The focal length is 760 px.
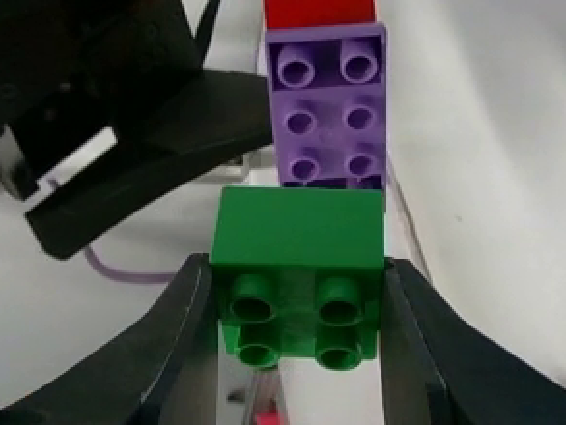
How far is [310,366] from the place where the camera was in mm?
816

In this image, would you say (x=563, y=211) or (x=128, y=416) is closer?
(x=128, y=416)

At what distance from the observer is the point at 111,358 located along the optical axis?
3.64 inches

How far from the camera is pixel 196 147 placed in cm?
27.6

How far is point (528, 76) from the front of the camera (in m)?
0.340

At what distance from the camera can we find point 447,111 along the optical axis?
0.433 metres

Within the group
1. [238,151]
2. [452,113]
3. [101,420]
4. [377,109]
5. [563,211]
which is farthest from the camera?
[452,113]

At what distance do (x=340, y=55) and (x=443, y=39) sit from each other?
10.09 inches

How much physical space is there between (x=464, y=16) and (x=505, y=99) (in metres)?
0.062

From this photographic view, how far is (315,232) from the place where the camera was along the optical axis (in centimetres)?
13.2

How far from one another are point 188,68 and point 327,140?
126mm

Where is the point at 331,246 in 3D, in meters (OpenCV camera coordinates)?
(0.008, 0.006, 0.130)

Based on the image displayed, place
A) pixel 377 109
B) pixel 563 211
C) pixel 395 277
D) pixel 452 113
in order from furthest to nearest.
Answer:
1. pixel 452 113
2. pixel 563 211
3. pixel 377 109
4. pixel 395 277

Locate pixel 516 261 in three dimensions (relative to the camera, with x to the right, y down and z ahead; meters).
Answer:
(0.114, 0.024, 0.368)

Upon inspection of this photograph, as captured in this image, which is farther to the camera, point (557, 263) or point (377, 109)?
point (557, 263)

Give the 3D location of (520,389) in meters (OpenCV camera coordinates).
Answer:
(0.025, 0.018, 0.079)

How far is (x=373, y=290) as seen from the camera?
0.425ft

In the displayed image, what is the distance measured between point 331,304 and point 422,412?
58mm

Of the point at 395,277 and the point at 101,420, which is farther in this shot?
the point at 395,277

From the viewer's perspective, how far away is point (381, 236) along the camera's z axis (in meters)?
0.130

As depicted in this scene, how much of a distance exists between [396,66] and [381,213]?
39.2 cm

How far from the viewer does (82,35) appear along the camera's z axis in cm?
27.5

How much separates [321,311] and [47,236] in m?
0.167
